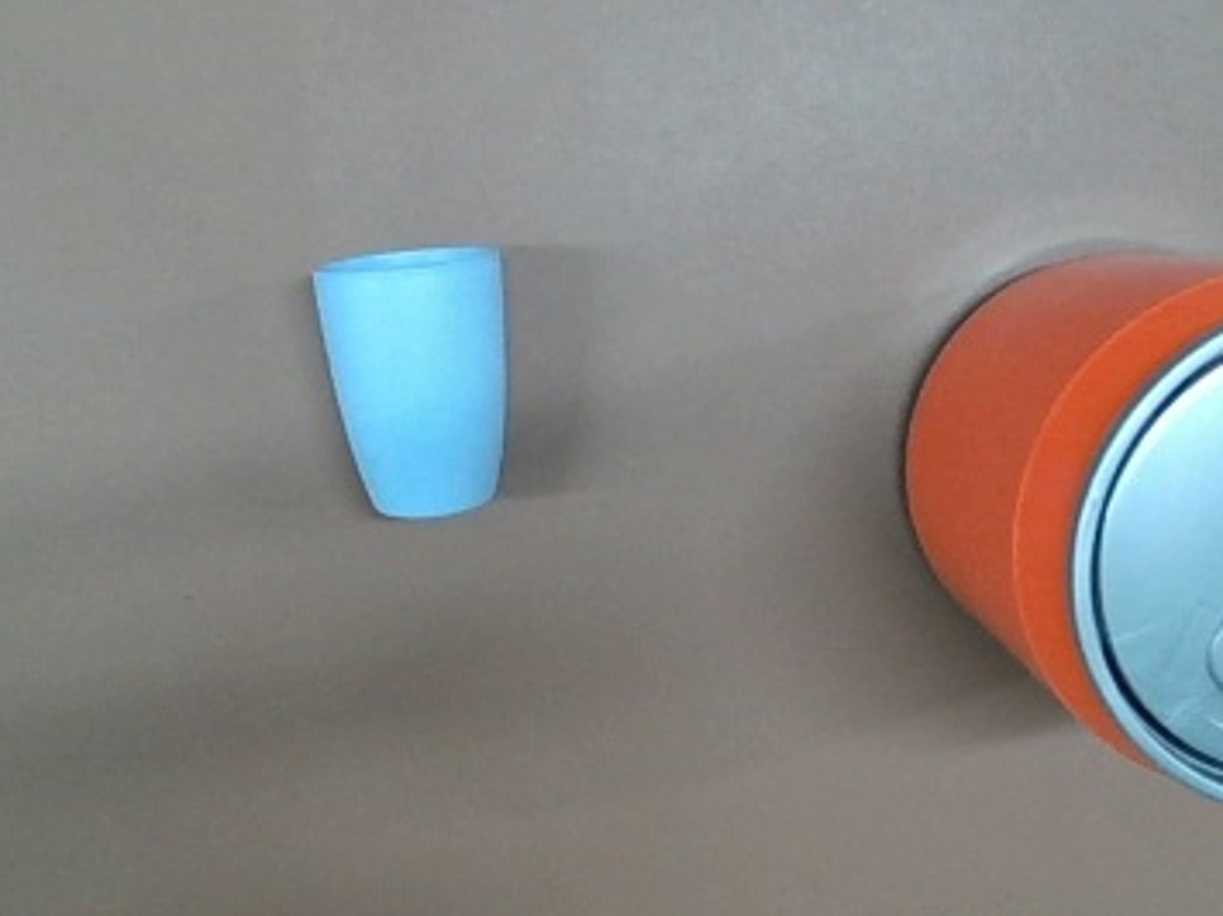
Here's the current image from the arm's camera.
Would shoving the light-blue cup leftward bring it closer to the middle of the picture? no
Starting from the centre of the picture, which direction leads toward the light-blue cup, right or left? left
